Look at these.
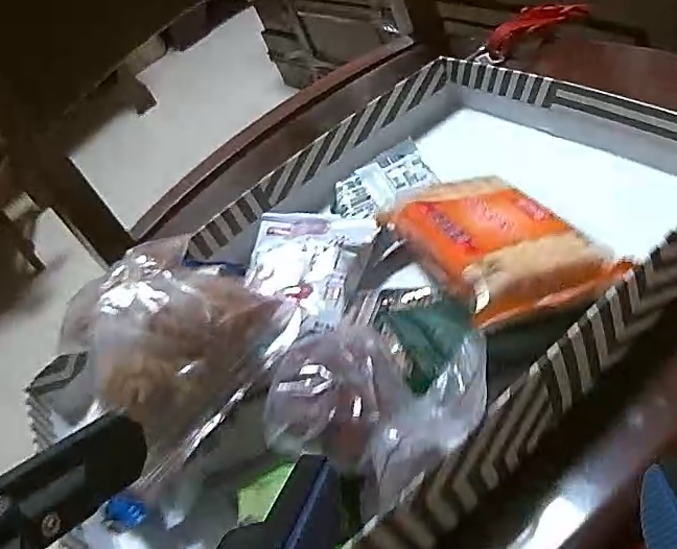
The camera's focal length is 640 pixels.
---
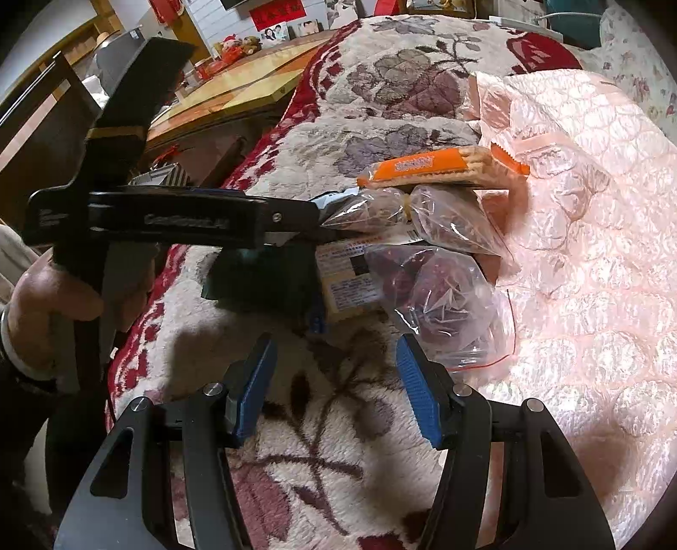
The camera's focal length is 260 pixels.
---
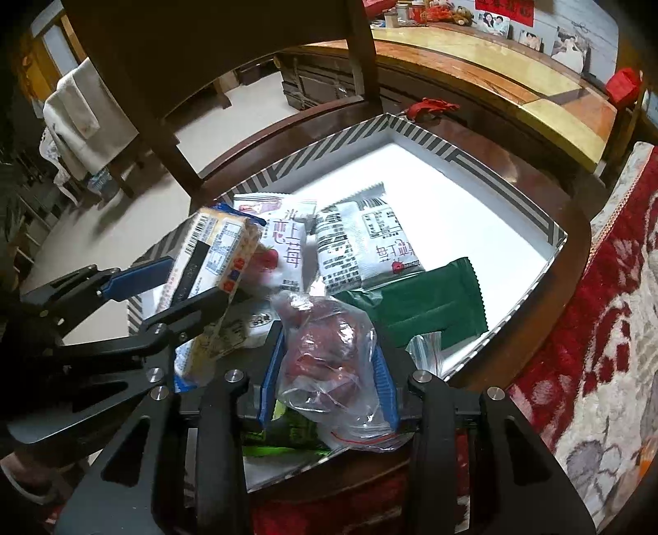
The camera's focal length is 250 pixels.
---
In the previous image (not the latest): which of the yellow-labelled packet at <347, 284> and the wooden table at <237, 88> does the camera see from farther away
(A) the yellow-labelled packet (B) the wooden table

B

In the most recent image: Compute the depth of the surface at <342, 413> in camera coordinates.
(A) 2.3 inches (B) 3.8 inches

B

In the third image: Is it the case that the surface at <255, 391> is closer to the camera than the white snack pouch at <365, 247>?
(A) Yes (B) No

A

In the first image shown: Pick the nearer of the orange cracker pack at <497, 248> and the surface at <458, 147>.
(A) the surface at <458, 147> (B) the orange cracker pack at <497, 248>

B

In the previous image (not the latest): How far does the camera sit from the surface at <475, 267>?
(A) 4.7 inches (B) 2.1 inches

A

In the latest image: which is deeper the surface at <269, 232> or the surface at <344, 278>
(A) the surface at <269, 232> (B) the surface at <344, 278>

A

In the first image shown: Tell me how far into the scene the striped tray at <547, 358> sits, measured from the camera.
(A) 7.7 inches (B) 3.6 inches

A

